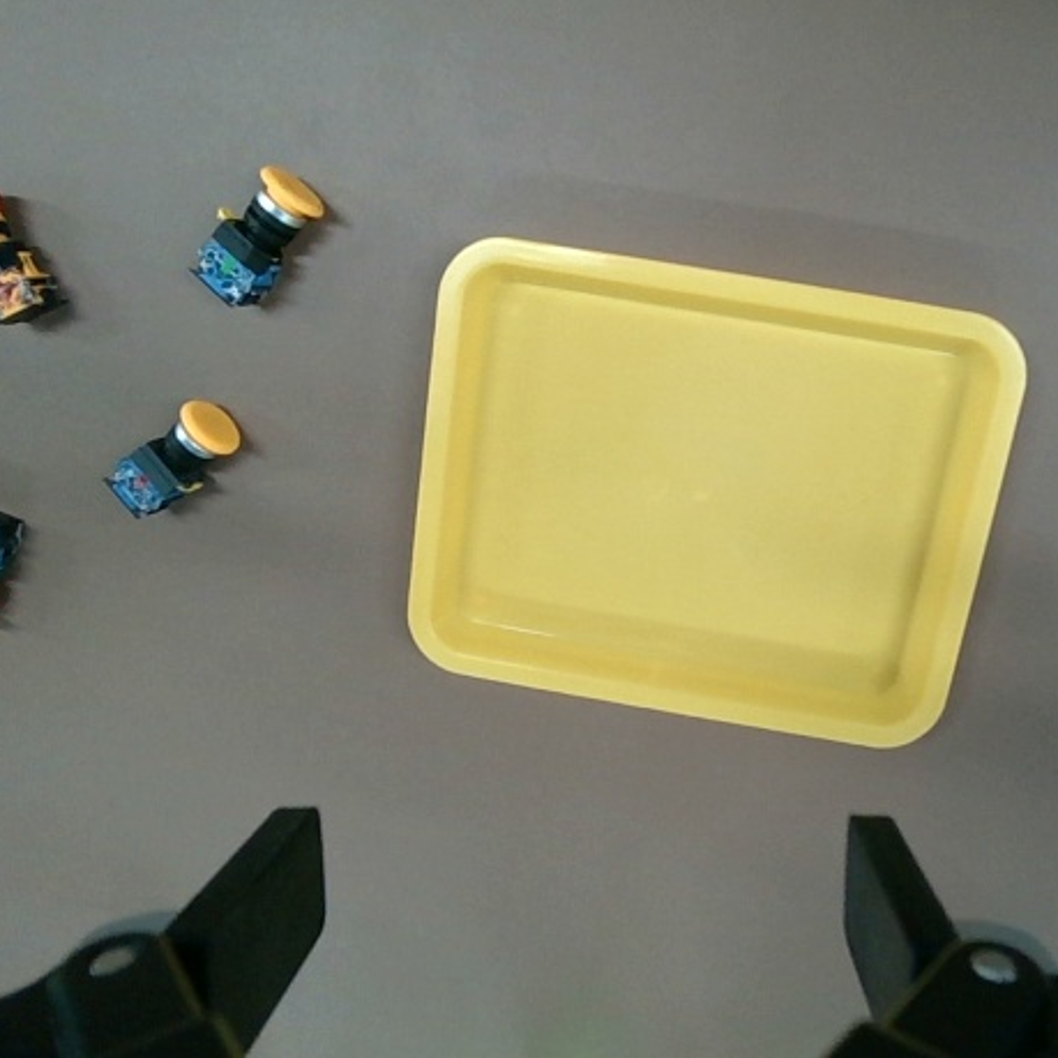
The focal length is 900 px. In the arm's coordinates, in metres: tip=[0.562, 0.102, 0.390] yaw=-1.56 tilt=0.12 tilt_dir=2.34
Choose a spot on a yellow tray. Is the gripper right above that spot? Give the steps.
Yellow tray: at (718, 494)
Where the gripper would land: (684, 480)
Gap right in the picture ≈ 0.020 m
Gap up in the picture ≈ -0.008 m
Picture right, in the arm's axes = (cos(yaw), sin(yaw)) = (cos(-1.56), sin(-1.56)) = (0.011, -1.000)
Picture up, in the arm's axes = (-sin(yaw), cos(yaw)) = (1.000, 0.011)
Move = gap right × picture right + gap up × picture up = 0.020 × (0.011, -1.000) + (-0.008) × (1.000, 0.011) = (-0.008, -0.020) m
Target = tip + move = (0.562, 0.102) + (-0.008, -0.020) = (0.554, 0.082) m
Length of the move = √((-0.008)² + (-0.020)²) = 0.022 m
Lined up (within 0.02 m)? 0.022 ≥ 0.02, so no
